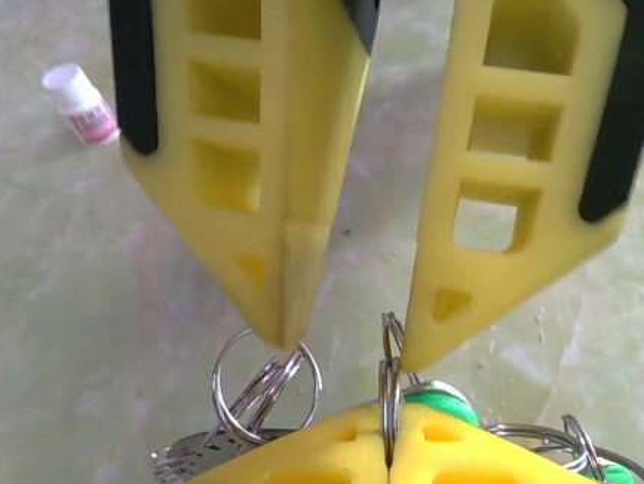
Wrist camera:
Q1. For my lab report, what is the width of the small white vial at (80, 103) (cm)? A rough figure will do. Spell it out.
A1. three centimetres

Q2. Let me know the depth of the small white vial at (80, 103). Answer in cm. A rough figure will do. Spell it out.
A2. thirty-eight centimetres

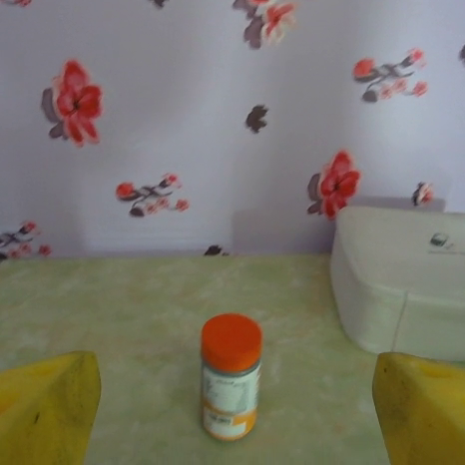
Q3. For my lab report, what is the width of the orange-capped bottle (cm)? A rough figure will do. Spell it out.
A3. five centimetres

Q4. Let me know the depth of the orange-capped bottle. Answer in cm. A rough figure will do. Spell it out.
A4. thirty-two centimetres

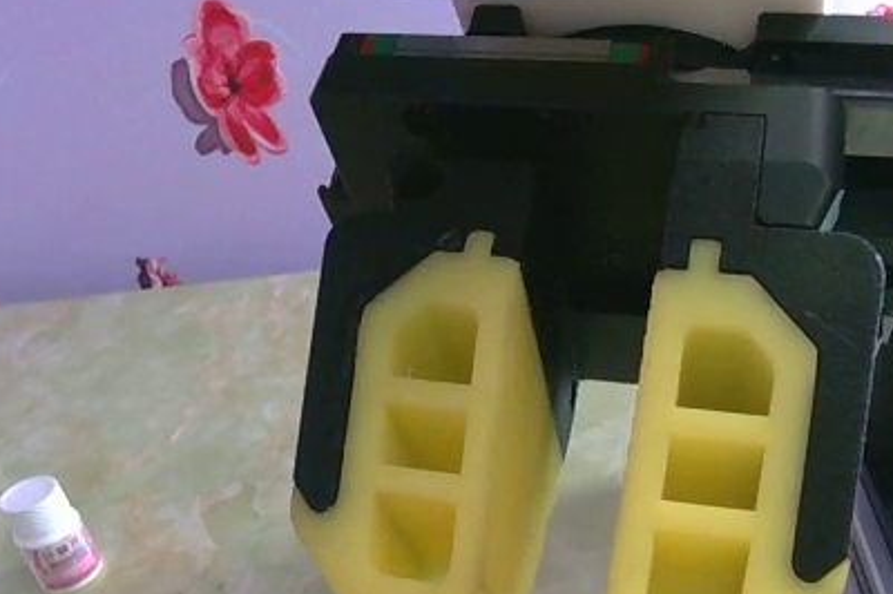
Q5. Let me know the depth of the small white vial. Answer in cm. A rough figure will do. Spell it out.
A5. thirty-nine centimetres

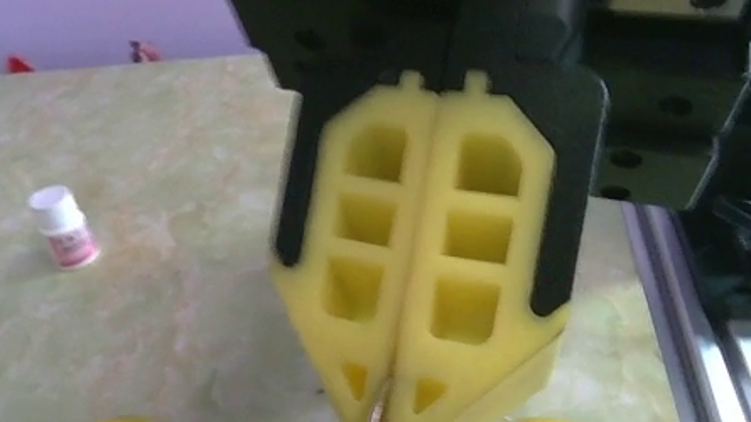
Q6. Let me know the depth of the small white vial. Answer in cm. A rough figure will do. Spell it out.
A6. forty-two centimetres

